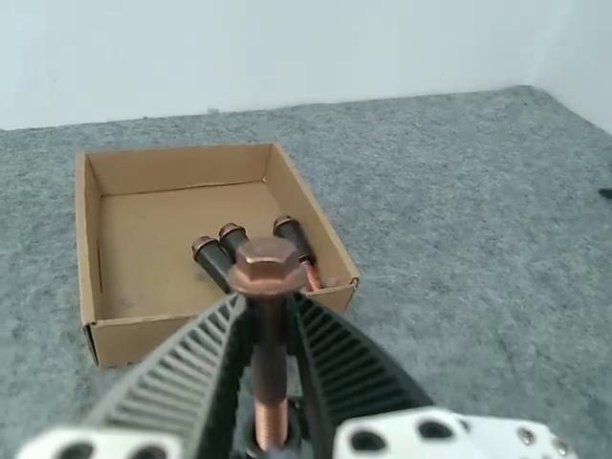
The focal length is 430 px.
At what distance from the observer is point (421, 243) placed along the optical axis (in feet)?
1.132

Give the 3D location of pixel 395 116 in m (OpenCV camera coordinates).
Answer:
(0.107, -0.138, 0.515)

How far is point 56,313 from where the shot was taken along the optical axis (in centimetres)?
24.7

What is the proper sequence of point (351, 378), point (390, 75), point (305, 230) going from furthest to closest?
point (390, 75) > point (305, 230) > point (351, 378)

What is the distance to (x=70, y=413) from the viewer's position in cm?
20.8

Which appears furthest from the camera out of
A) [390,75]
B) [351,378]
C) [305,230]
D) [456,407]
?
[390,75]

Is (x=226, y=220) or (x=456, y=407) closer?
(x=456, y=407)

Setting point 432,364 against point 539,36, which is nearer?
point 432,364

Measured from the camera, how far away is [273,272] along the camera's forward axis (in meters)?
0.112

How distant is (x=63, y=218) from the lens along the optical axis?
0.996ft

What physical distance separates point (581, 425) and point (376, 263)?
6.14 inches

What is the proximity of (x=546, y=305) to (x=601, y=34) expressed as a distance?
45.6 cm

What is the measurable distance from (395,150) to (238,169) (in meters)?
0.183

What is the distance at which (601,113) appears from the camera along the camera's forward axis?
590 mm

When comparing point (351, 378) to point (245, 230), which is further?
point (245, 230)

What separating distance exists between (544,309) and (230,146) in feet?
0.859

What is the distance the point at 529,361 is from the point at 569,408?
0.109 ft

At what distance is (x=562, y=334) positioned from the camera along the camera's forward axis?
0.297 metres

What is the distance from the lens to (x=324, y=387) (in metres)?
0.087

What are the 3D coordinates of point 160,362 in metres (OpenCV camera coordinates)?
(-0.031, 0.028, 0.092)

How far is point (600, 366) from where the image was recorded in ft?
0.926

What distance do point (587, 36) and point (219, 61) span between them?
0.502 meters

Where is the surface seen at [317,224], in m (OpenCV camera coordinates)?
(0.009, -0.005, 0.296)
